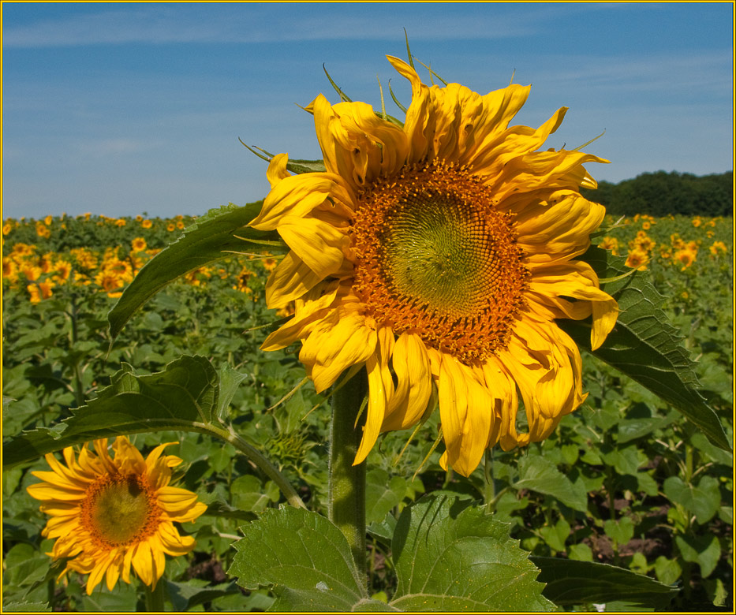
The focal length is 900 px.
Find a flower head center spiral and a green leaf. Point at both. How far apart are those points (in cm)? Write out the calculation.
Flower head center spiral: pixel (438, 259), depth: about 55.3 cm
Green leaf: pixel (647, 344), depth: about 52.4 cm
Gap in the image plane: about 12.9 cm
Depth gap = 55.3 - 52.4 = 2.9 cm
Total distance = sqrt(gap in the image plane^2 + depth gap^2) = sqrt(12.9^2 + 2.9^2) = 13.2 cm
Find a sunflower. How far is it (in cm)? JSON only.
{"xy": [440, 265], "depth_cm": 55.3}
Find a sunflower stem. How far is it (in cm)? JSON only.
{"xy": [345, 470], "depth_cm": 51.7}
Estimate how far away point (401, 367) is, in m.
0.499
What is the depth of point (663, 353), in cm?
51.9
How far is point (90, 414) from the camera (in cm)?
50.5
